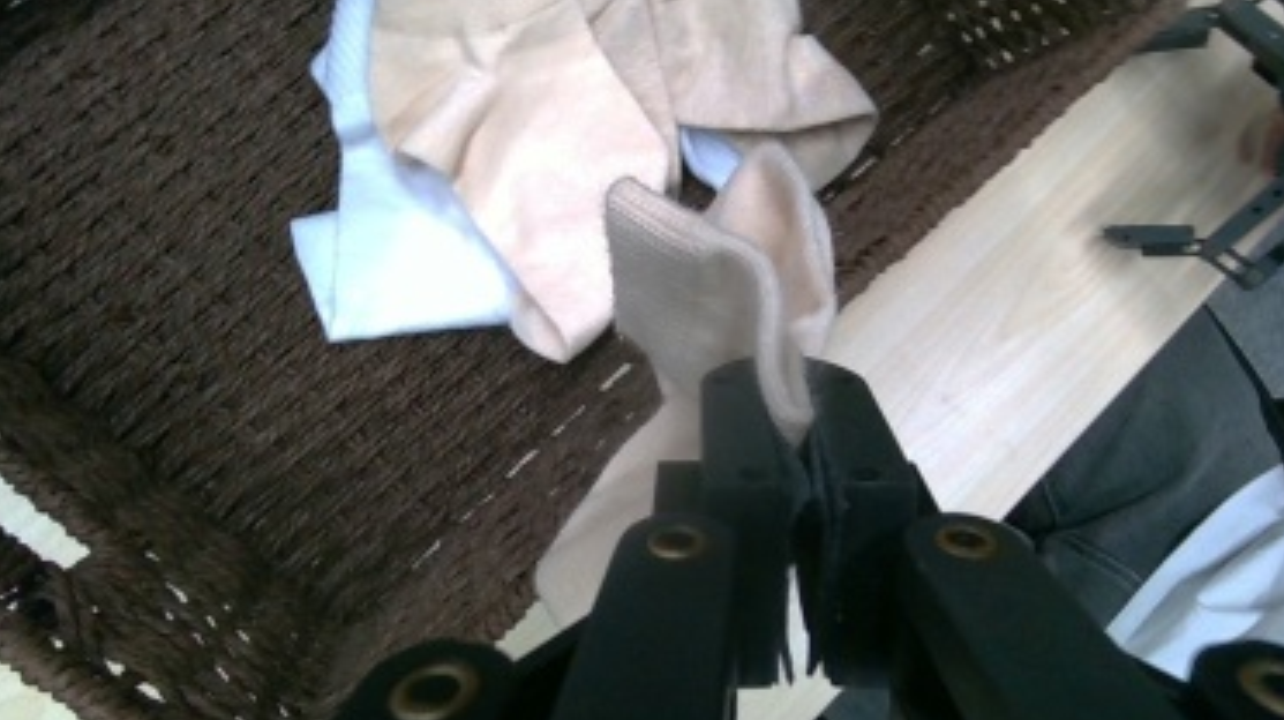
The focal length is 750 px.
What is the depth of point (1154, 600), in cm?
49.0
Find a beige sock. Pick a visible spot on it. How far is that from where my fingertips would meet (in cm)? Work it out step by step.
Where the fingertips would meet: pixel (767, 424), depth ≈ 11.4 cm
Beige sock: pixel (500, 98), depth ≈ 27.7 cm
Ahead = object depth - fingertip depth = 27.7 - 11.4 = 16.3 cm
Right of the fingertips ≈ -8.5 cm
Down from the fingertips ≈ -10.9 cm
Total distance = √(ahead² + right² + down²) = √(16.3² + (-8.5)² + (-10.9)²) = 21.4 cm
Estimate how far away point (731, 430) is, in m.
0.092
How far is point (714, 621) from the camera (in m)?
0.062
